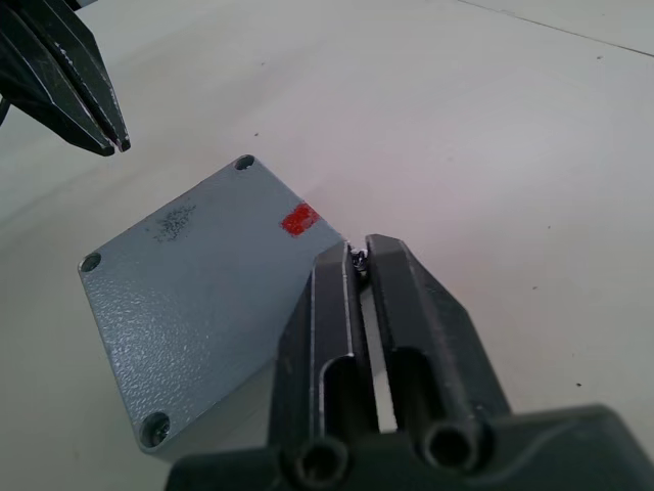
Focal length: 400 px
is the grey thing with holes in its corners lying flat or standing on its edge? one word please flat
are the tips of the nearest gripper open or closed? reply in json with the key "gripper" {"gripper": "closed"}
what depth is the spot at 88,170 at about 23.8 centimetres
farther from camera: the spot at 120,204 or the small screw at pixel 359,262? the spot at 120,204
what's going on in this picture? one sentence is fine a black gripper reaches over a pale surface next to a grey, box-like piece with corner holes and a red mark, while another dark gripper pokes in at the top left.
